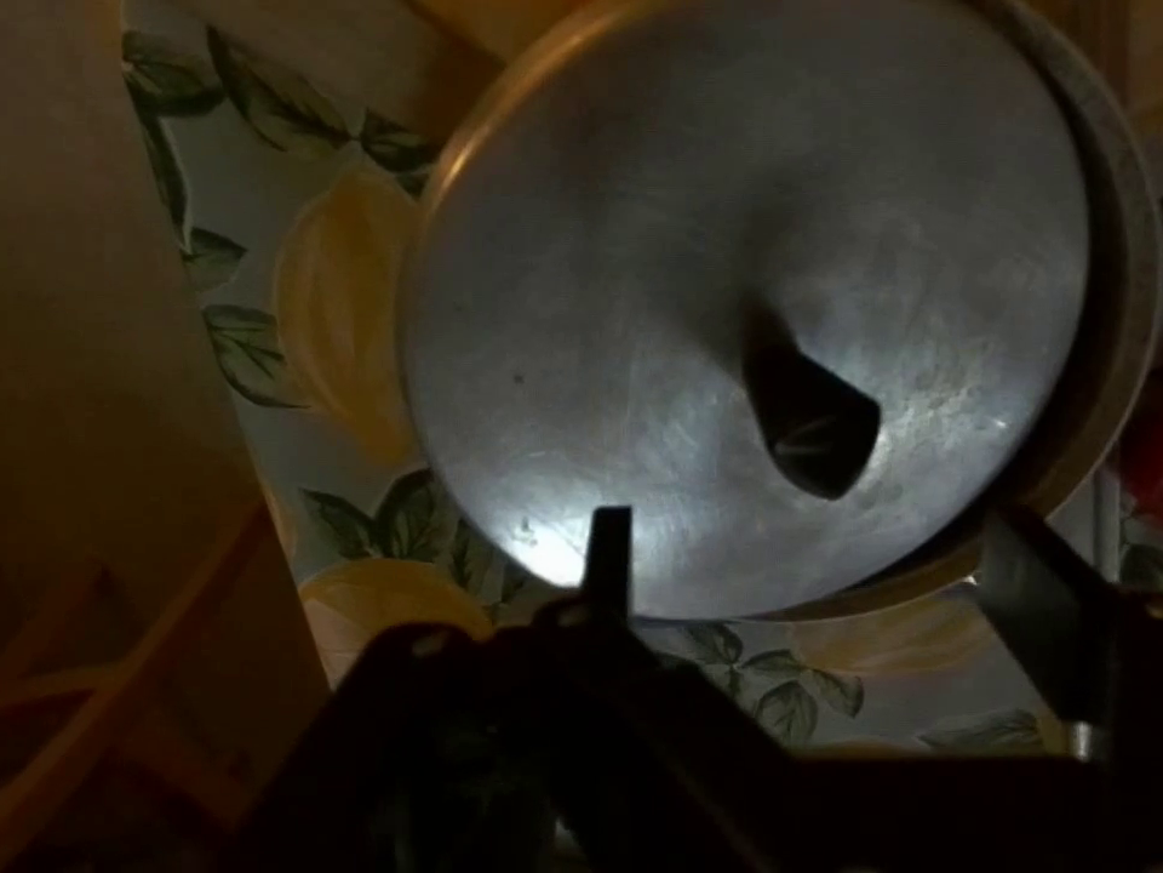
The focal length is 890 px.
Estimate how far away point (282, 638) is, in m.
1.317
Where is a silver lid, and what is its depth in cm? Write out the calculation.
Pixel: (649, 303)
Edges: (399, 310), (1146, 310)
Apparent span = 1146 − 399 = 747 px
Real span ≈ 16.1 cm
Depth = focal length × real span ÷ apparent span = 890 × 16.1 ÷ 747 = 19.2 cm
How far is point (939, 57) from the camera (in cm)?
16.6
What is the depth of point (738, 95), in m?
0.162
